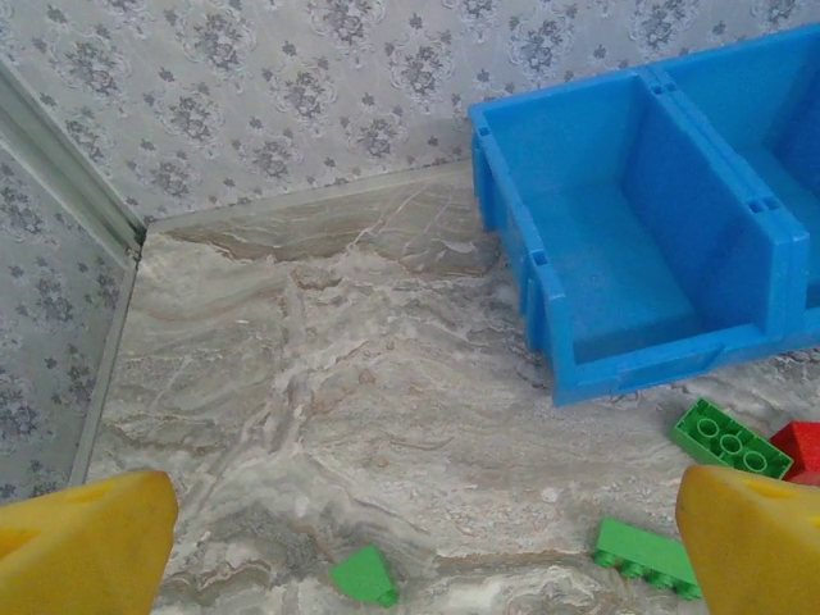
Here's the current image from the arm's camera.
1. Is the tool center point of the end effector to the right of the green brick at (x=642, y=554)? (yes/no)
No
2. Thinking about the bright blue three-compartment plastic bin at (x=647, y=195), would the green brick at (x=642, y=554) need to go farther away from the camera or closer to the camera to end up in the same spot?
farther
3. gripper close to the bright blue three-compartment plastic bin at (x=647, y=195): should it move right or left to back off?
left
